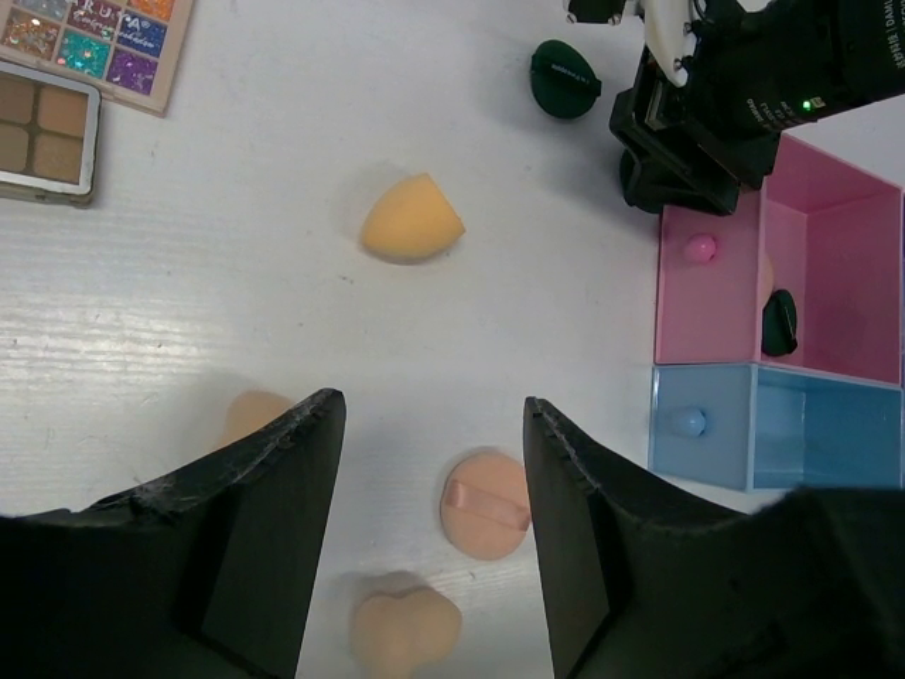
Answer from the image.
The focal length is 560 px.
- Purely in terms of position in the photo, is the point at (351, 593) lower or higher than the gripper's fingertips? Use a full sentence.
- The point at (351, 593) is lower in the photo.
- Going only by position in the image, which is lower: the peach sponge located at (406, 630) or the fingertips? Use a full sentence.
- The peach sponge located at (406, 630) is lower in the image.
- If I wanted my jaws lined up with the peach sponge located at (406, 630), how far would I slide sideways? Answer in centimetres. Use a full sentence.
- The arm's lateral step to align the jaws with the peach sponge located at (406, 630) is 1.5cm to the left.
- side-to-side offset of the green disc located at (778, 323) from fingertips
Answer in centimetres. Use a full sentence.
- To be in line with the green disc located at (778, 323), the fingertips should slide 25.4cm to the right.
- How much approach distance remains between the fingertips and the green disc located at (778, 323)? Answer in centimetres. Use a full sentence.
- The axial distance from the jaws to the green disc located at (778, 323) is 20.1cm.
